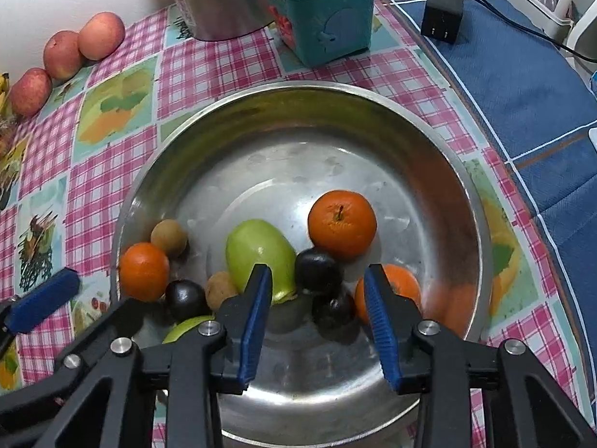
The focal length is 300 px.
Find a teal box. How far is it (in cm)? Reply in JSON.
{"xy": [323, 6], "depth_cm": 18.3}
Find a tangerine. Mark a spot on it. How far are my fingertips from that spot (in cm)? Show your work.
Where the fingertips would meet: at (318, 278), depth ≈ 12.9 cm
Tangerine: at (342, 221), depth ≈ 15.4 cm
Ahead = object depth - fingertip depth = 15.4 - 12.9 = 2.5 cm
Right of the fingertips ≈ 1.3 cm
Down from the fingertips ≈ -2.4 cm
Straight-line distance = √(ahead² + right² + down²) = √(2.5² + 1.3² + (-2.4)²) = 3.7 cm
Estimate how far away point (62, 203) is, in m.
0.220
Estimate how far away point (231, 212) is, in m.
0.198
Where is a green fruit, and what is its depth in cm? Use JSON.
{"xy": [253, 242], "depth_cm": 15.1}
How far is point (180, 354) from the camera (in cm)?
6.3
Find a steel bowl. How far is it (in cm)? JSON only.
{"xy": [269, 148], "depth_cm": 21.2}
